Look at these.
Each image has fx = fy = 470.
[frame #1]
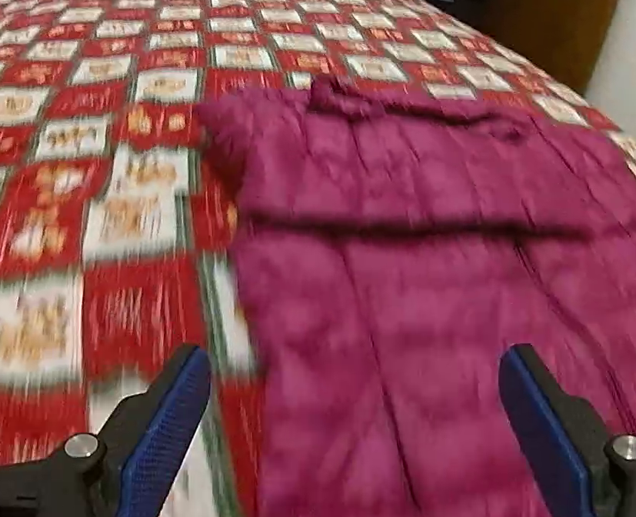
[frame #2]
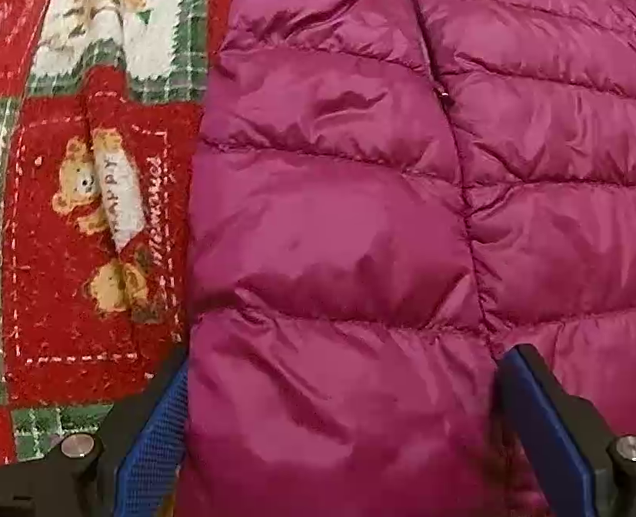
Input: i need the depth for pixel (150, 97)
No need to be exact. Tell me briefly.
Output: Approximately 0.13 meters.
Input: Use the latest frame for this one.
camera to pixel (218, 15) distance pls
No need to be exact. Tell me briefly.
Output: 0.15 meters, roughly.
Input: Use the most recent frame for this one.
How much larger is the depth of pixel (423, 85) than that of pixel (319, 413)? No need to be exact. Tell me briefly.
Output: Something like 0.05 meters.
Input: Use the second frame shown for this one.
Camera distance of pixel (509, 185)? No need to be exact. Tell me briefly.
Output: I'd estimate 0.14 meters.
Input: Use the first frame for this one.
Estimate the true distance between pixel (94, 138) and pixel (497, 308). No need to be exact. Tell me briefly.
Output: It comes to 0.35 meters.
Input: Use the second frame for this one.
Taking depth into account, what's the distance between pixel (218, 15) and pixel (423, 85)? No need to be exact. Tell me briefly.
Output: Approximately 0.08 meters.
